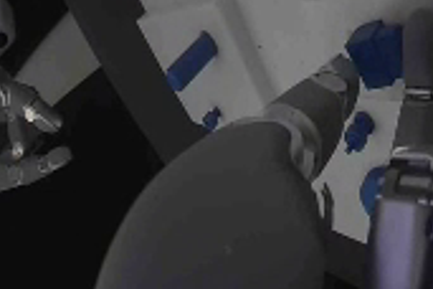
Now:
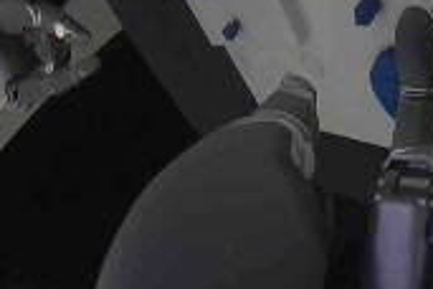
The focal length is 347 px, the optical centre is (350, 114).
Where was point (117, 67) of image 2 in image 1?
[102, 101]
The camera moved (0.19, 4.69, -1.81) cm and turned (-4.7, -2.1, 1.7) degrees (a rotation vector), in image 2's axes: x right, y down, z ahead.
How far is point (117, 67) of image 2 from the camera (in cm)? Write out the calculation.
In image 1: (102, 101)
Lens distortion: too large to triangulate
Depth: about 127.5 cm
